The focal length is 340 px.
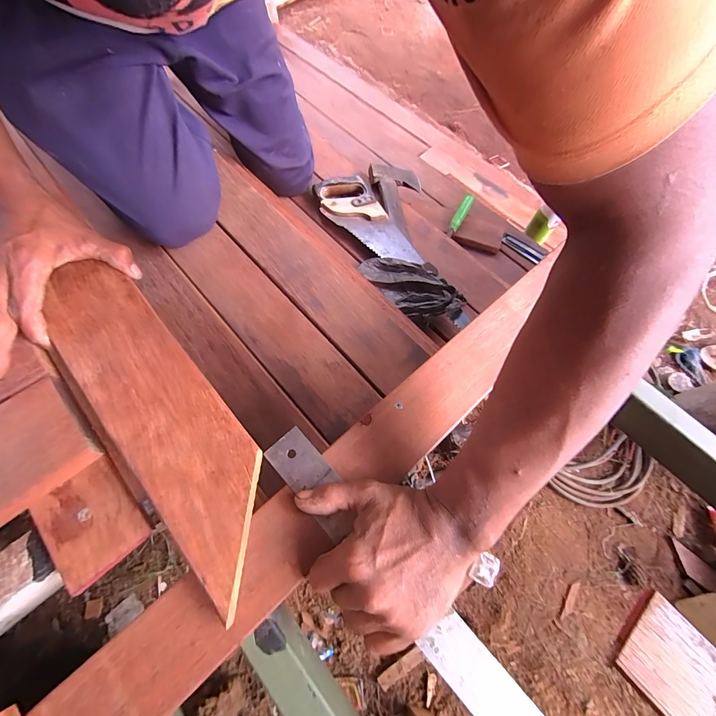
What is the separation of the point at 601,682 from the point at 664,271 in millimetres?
1072

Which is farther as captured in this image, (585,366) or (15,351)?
(15,351)

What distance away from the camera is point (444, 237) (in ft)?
2.38

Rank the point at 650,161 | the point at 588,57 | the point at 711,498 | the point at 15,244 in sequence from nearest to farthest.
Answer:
the point at 588,57 < the point at 650,161 < the point at 15,244 < the point at 711,498

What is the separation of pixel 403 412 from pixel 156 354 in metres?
0.24

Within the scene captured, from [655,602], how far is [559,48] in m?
0.37

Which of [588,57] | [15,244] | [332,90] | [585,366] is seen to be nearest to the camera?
[588,57]

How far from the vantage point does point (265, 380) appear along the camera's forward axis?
0.43 m

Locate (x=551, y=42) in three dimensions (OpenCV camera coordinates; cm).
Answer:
(8.6, -13.9, 14.9)

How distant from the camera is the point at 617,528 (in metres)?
0.91

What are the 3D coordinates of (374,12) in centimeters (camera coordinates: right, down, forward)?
(9.6, -198.9, 193.7)

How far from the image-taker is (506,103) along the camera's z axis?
7.05 inches

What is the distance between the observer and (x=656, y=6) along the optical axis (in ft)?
0.44

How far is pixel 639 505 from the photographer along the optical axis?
945mm

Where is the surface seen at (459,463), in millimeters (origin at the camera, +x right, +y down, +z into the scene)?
(77, 80, 256)

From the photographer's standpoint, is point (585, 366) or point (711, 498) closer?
point (585, 366)

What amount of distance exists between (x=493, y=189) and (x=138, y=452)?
1.21 meters

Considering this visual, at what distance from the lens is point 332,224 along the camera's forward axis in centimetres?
70.5

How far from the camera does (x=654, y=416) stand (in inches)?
13.91

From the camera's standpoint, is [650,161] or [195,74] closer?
[650,161]

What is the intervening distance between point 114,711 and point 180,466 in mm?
157

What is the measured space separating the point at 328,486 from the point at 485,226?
2.749 ft

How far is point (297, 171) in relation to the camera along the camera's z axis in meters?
0.67
